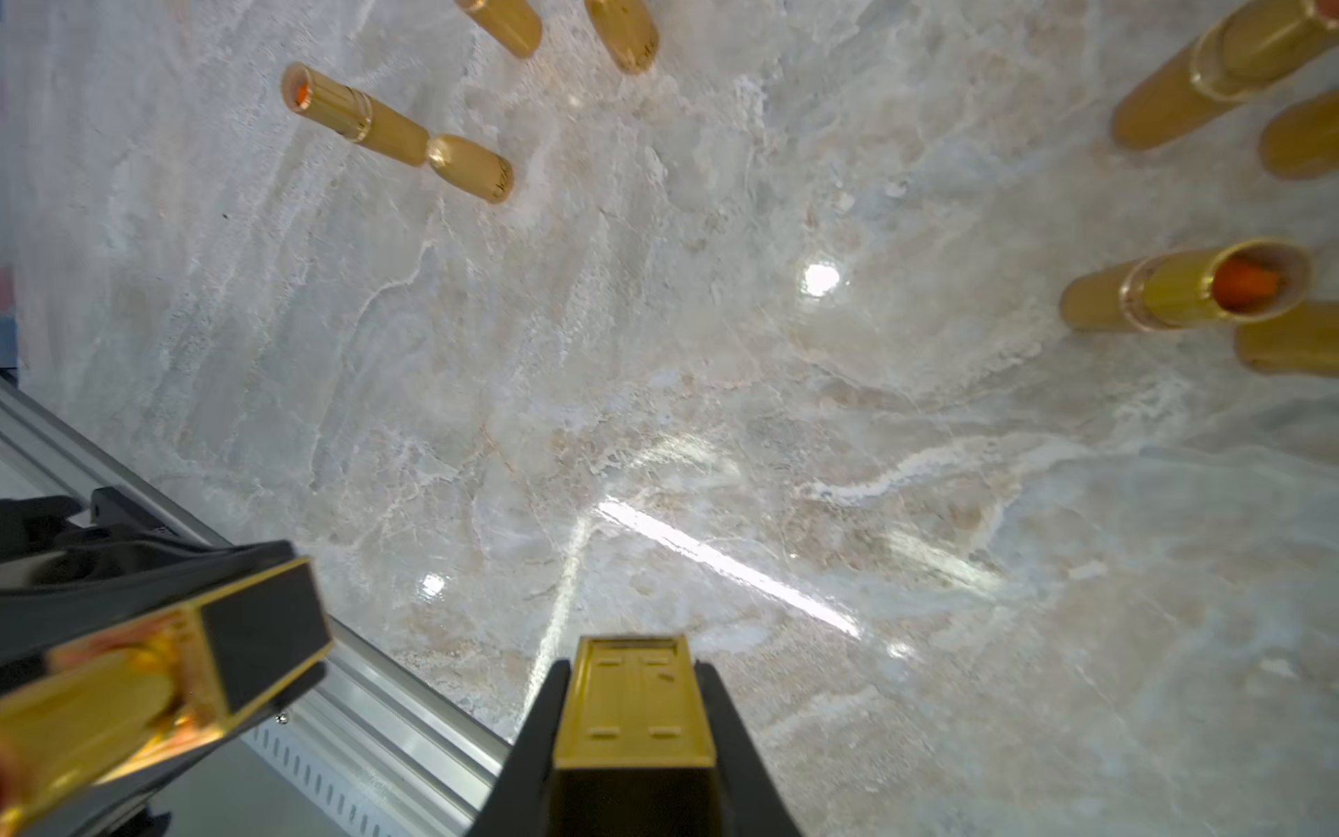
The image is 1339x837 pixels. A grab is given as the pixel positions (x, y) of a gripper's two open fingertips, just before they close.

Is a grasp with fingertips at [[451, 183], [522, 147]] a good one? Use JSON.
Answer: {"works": true}

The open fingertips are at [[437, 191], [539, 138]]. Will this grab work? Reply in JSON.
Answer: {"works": true}

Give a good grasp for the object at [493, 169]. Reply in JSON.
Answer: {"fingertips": [[474, 223], [502, 128]]}

